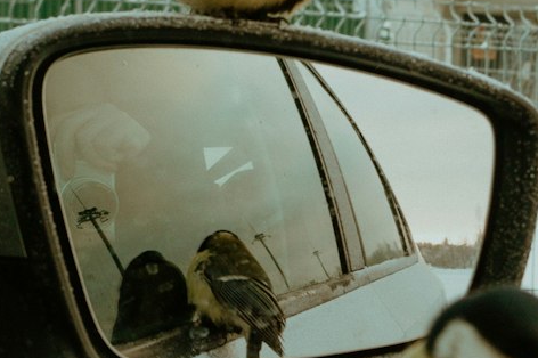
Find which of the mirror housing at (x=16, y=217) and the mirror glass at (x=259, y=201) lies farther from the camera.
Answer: The mirror glass
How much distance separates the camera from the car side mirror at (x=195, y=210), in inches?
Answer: 24.7 in
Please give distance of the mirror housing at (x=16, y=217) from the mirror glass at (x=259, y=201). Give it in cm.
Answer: 12.6 cm
